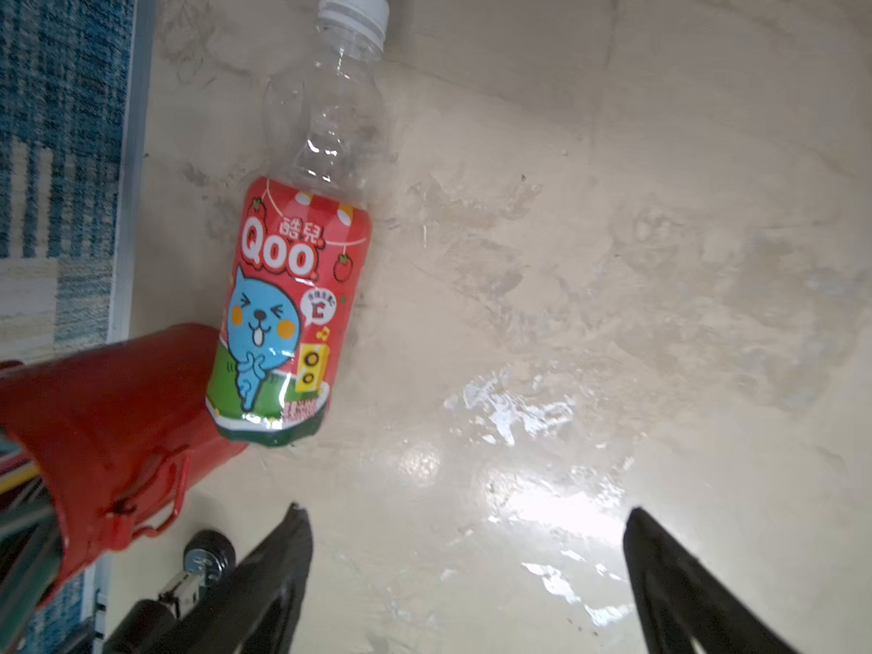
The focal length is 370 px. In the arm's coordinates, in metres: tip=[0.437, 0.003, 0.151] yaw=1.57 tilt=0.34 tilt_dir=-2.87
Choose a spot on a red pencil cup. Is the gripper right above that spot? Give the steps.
Red pencil cup: pixel (94, 407)
Spot straight below the gripper: (492, 374)
Error right in the image: about -0.164 m
Error up in the image: about 0.008 m (measured in the arm's xy plane; from this camera angle, the point appears below the landing spot)
Image right, in the arm's axes = (cos(yaw), sin(yaw)) = (cos(1.57), sin(1.57)) = (0.001, 1.000)
Image up, in the arm's axes = (-sin(yaw), cos(yaw)) = (-1.000, 0.001)
Move = error right * image right + error up * image up = -0.164 * (0.001, 1.000) + 0.008 * (-1.000, 0.001) = (-0.008, -0.164) m
Goal = tip + move = (0.437, 0.003) + (-0.008, -0.164) = (0.429, -0.161) m
Distance to move = sqrt((-0.008)^2 + (-0.164)^2) = 0.164 m
Lined up (within 0.02 m)? 0.164 >= 0.02, so no
